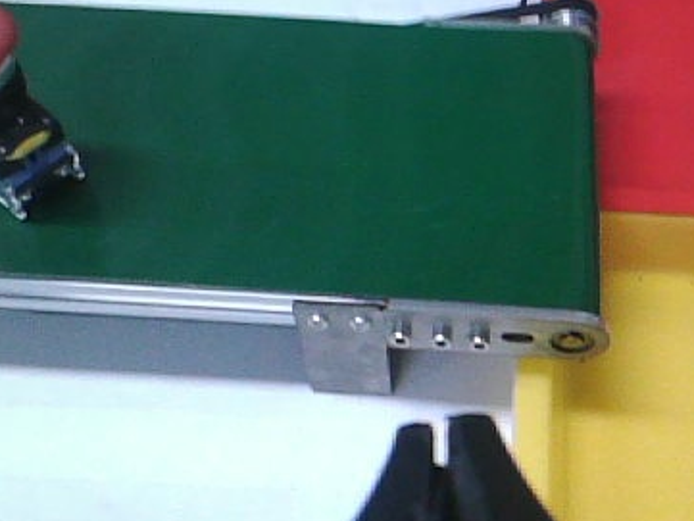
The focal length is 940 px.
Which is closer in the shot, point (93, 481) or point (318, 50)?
point (93, 481)

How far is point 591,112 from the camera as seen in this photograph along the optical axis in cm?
38.6

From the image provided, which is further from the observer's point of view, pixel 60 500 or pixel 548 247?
pixel 60 500

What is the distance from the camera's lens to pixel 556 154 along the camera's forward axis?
0.370 meters

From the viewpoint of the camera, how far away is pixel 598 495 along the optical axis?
1.181 feet

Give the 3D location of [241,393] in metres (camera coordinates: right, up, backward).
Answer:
(-0.043, -0.055, -0.401)

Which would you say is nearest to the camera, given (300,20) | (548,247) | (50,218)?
(548,247)

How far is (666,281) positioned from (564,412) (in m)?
0.085

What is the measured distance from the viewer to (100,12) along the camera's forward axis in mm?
433

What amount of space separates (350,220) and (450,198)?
0.039 metres

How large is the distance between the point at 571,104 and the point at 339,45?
0.343 ft

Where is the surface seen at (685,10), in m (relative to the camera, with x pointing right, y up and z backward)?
(0.188, 0.139, -0.512)

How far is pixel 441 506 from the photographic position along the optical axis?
0.304ft

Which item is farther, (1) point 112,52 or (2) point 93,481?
(1) point 112,52

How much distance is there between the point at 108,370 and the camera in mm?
413

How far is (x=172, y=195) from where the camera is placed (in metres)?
0.373

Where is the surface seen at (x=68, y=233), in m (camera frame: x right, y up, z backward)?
(-0.103, 0.010, -0.365)

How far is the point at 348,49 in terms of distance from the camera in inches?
16.20

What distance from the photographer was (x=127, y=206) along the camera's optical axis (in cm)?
37.1

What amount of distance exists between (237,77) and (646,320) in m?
0.204

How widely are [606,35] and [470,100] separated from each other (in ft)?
0.507

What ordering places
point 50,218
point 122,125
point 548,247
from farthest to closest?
point 122,125, point 50,218, point 548,247

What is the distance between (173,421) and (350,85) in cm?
15.7
